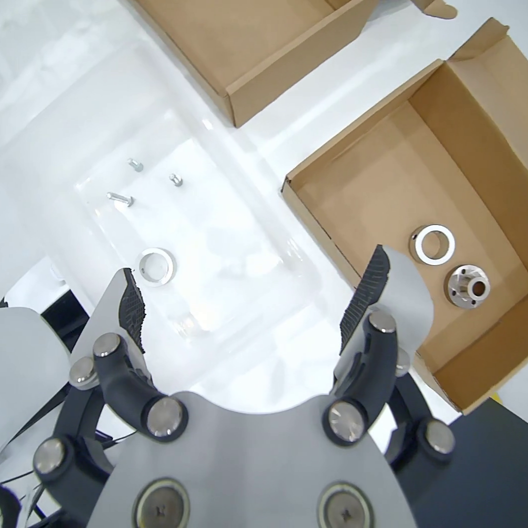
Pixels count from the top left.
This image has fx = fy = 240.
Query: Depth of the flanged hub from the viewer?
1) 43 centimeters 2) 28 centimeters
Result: 2
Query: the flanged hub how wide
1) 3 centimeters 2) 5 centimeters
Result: 2
